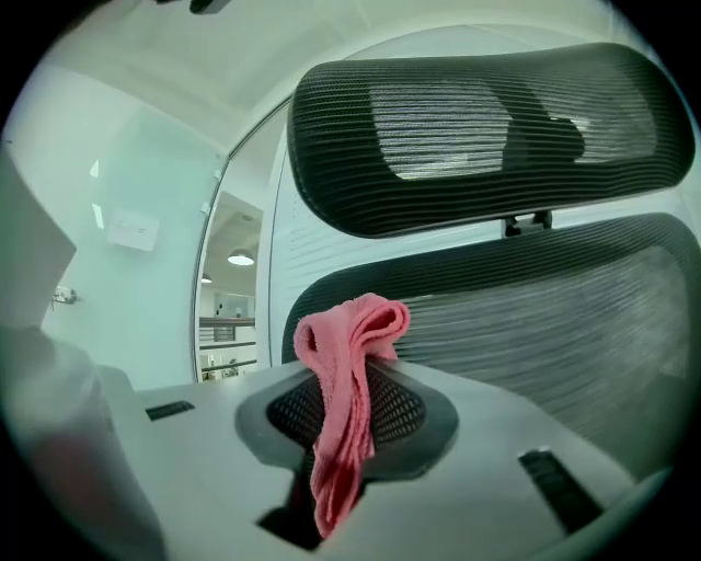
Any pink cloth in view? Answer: yep
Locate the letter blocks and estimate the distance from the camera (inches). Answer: not in the image
